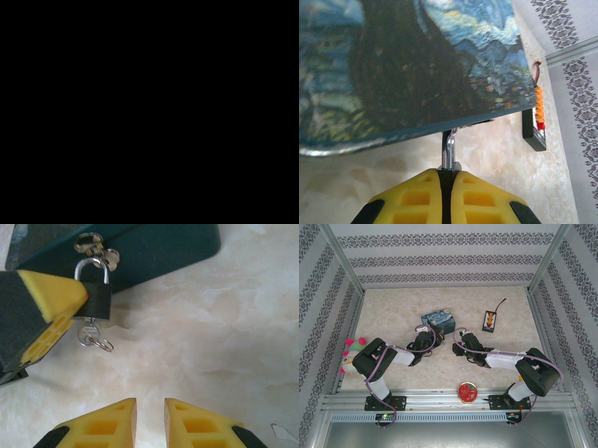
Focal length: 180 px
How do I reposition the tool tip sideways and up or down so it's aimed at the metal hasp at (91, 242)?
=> Move 4.1 cm to the left and 7.7 cm up.
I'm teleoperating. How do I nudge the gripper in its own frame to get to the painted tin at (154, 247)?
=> To get to the painted tin at (154, 247): 0.3 cm to the right, 7.4 cm up and 9.0 cm forward.
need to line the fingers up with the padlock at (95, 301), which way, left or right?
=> My answer: left.
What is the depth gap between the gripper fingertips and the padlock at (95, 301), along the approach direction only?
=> 6.4 cm or so.
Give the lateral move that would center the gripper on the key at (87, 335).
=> Close to 4.7 cm to the left.
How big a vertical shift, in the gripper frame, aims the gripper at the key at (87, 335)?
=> Move 1.5 cm up.
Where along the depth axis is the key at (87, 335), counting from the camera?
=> It's about 13.6 cm away.
